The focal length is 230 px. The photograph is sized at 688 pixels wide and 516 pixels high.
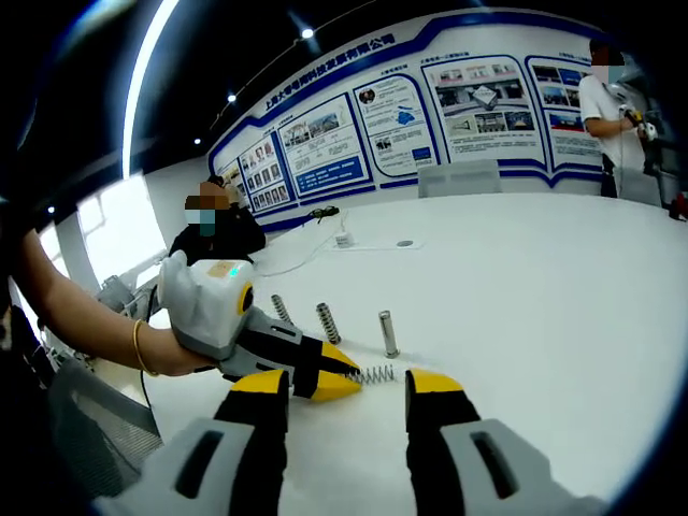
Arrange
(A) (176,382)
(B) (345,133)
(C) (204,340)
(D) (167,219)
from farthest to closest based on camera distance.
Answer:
(D) (167,219), (B) (345,133), (A) (176,382), (C) (204,340)

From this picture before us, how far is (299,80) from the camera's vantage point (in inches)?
81.73

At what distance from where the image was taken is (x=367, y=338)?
0.894ft

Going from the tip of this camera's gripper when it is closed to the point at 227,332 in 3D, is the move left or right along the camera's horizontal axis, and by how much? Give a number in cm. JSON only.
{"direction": "left", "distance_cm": 9.2}

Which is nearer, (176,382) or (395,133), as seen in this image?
(176,382)

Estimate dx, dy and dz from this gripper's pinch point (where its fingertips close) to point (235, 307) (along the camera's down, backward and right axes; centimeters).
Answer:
(-3.1, -2.3, -8.6)

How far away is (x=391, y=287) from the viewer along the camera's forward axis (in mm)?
368

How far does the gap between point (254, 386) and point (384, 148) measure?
240.7 cm

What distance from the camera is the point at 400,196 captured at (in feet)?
7.494

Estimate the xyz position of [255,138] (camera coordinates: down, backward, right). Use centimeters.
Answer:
(-200.3, -291.7, -145.2)

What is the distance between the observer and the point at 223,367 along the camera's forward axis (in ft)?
0.488

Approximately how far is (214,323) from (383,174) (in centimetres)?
239.5

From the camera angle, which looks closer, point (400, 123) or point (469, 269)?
point (469, 269)

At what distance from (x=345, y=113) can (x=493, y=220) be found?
224.1cm

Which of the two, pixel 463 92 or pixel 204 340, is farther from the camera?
pixel 463 92

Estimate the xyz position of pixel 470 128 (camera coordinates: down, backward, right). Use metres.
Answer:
(-1.226, -1.523, 1.090)

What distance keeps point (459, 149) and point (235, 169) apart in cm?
365.5

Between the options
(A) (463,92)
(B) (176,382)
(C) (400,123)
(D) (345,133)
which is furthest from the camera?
(D) (345,133)

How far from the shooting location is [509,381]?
148 millimetres

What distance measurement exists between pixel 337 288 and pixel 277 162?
10.248ft

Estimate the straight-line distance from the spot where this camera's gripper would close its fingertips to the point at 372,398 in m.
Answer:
0.091

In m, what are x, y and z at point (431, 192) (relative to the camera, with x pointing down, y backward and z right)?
(-0.368, -1.044, 0.421)

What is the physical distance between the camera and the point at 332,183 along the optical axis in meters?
2.654

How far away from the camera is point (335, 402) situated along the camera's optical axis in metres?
0.192

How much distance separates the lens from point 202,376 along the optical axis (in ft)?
0.847

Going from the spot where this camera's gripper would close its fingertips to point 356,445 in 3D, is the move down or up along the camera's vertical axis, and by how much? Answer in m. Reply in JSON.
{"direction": "down", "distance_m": 0.087}

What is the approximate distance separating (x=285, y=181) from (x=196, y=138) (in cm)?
235.6
